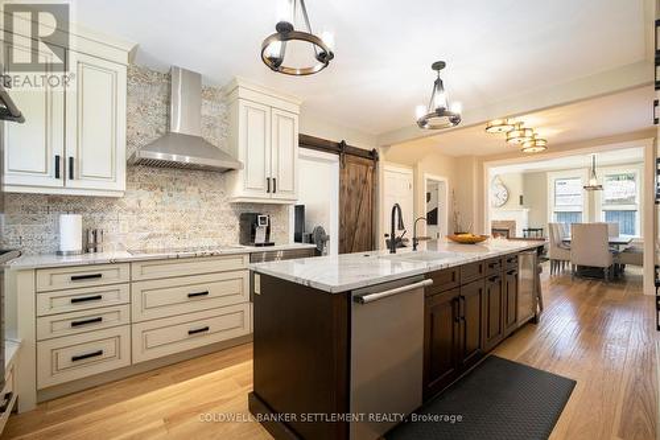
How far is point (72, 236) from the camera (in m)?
2.275
